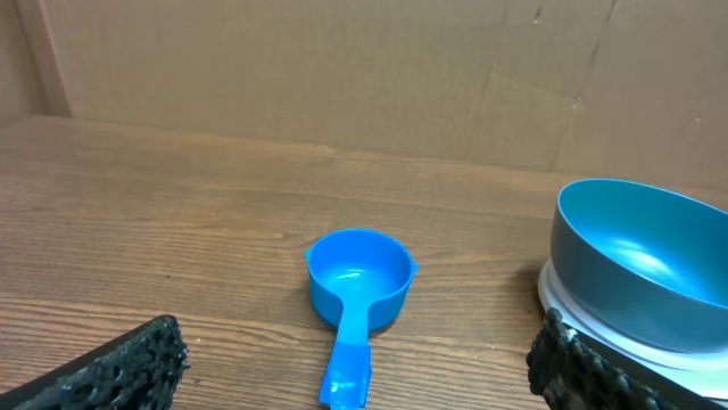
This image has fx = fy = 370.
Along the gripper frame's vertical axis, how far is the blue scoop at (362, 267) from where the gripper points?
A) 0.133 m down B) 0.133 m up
A
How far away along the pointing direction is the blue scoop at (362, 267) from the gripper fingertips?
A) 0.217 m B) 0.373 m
A
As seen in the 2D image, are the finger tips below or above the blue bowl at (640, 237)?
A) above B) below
B
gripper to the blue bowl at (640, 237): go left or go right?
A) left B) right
B
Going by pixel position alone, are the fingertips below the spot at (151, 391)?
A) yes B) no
B
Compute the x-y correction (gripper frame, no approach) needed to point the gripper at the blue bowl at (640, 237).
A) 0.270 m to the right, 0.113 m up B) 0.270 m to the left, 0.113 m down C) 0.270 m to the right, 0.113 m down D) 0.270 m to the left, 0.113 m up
C
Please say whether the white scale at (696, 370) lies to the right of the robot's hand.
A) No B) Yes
B
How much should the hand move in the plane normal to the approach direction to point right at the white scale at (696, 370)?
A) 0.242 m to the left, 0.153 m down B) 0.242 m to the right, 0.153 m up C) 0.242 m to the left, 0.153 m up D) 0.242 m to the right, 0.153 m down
D
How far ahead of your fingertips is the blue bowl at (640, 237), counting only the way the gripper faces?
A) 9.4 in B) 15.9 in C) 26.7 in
A
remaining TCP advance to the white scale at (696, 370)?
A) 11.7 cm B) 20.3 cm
A
